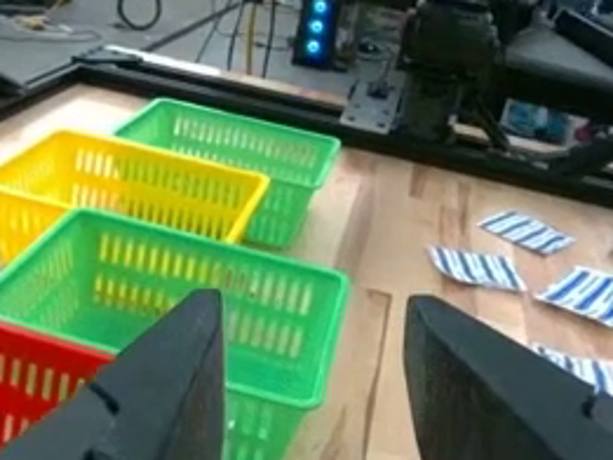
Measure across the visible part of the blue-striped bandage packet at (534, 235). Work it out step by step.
Physical size ≈ 6.2 cm
Opposite edges: (492, 218), (564, 247)
Size in pixels = √((564 - 492)² + (247 - 218)²) = 78 px
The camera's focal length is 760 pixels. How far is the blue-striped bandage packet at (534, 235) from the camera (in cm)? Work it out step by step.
Distance from the camera = focal length · physical size / size in pixels = 760 · 6.2 / 78 = 60.4 cm
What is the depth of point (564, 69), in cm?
99.0
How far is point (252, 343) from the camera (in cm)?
41.9
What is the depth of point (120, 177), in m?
0.528
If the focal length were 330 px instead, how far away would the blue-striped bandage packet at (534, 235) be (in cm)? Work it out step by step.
Distance from the camera = focal length · physical size / size in pixels = 330 · 6.2 / 78 = 26.2 cm
